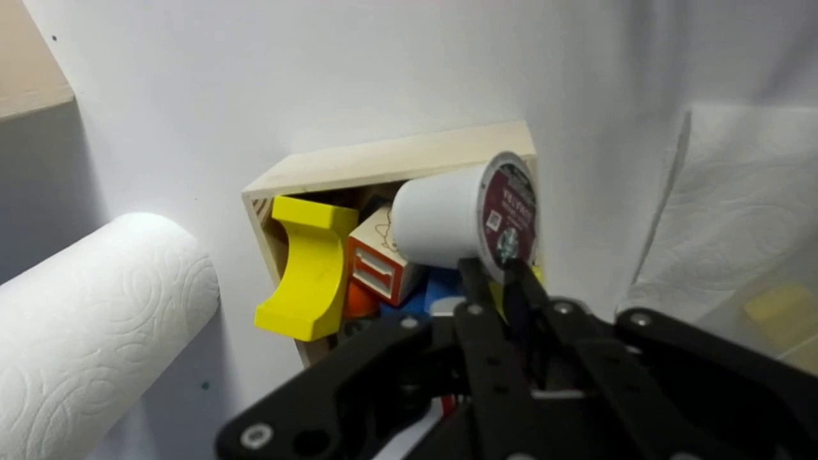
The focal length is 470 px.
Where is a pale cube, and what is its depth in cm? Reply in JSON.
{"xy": [375, 263], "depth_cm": 19.3}
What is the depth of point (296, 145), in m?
0.260
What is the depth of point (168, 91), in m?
0.258
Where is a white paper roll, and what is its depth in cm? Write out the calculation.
Position in the image: (96, 320)
Endpoints: (18, 275), (144, 392)
Size in the image = sqrt((144 - 18)^2 + (392 - 275)^2) = 172 px
Actual size ≈ 8.3 cm
Depth = focal length * actual size / size in the image = 470 * 8.3 / 172 = 22.7 cm
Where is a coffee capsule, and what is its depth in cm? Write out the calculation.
Position in the image: (435, 220)
Endpoints: (398, 249), (536, 205)
Size in the image = sqrt((536 - 398)^2 + (249 - 205)^2) = 145 px
Actual size ≈ 5.6 cm
Depth = focal length * actual size / size in the image = 470 * 5.6 / 145 = 18.2 cm
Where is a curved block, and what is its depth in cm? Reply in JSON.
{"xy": [313, 269], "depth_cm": 20.3}
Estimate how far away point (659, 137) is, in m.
0.230
